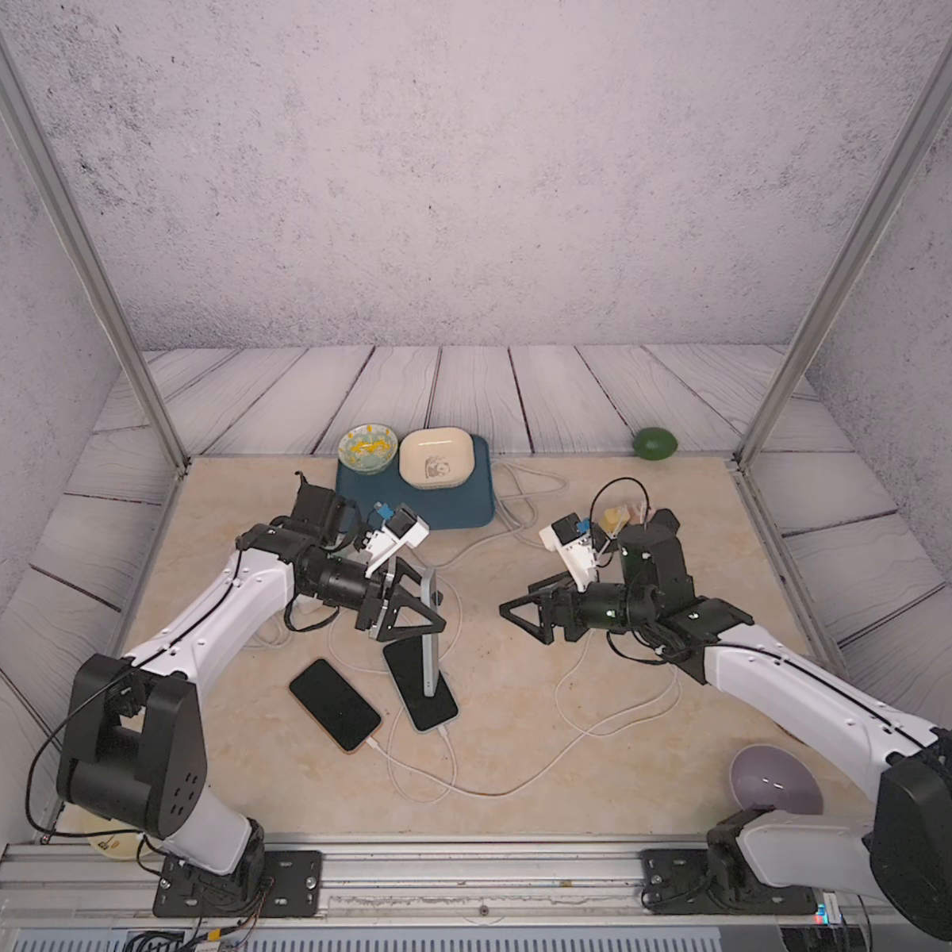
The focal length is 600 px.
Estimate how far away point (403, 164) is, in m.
0.853
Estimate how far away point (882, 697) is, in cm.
91.1
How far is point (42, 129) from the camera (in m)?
0.810
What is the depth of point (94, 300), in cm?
96.8
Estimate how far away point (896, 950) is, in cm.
70.8
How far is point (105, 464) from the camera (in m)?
1.020
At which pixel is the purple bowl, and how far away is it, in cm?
(753, 773), 79.3 cm
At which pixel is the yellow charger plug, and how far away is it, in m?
(615, 518), 1.042 m
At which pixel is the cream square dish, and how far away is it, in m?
(435, 457), 1.192 m
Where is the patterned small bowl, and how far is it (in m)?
(364, 448), 1.210 m
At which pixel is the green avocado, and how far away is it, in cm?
(652, 443), 120.9 cm
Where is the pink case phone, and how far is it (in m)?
(344, 714), 0.892 m
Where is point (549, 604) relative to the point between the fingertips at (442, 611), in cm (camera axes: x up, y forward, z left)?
1.4, -3.4, -12.5
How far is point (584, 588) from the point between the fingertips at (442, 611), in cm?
17.6
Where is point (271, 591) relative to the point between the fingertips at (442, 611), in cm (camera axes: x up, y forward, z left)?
4.8, -15.3, 17.0
